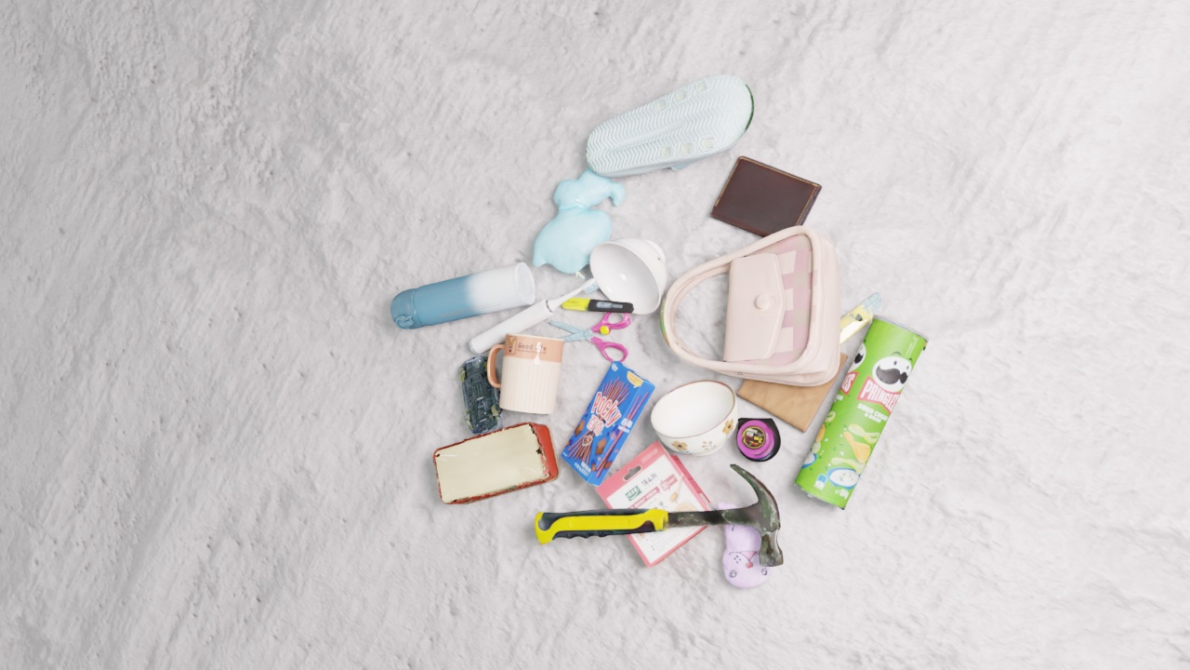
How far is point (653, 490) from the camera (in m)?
1.112
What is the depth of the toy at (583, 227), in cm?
122.5
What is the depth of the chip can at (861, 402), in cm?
104.7
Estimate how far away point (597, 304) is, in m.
1.192
